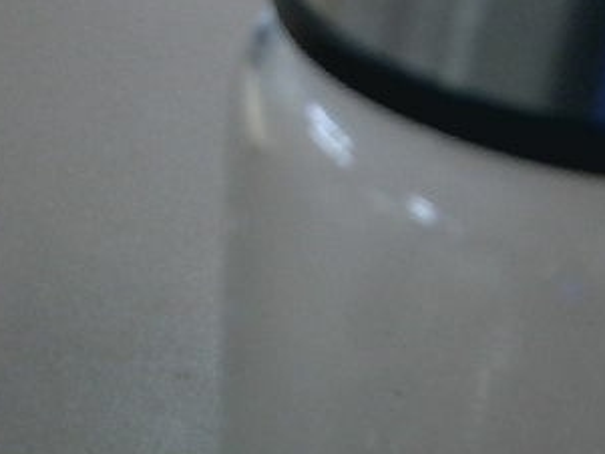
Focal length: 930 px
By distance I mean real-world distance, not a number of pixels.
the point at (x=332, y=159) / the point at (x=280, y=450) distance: 12 cm.
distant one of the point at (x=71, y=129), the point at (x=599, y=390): The point at (x=71, y=129).
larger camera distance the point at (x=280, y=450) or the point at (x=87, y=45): The point at (x=87, y=45).
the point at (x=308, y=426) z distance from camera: 24 cm.
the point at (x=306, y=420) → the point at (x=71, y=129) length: 13 cm.
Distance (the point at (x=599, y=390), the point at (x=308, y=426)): 8 cm.
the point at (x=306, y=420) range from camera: 24 cm.
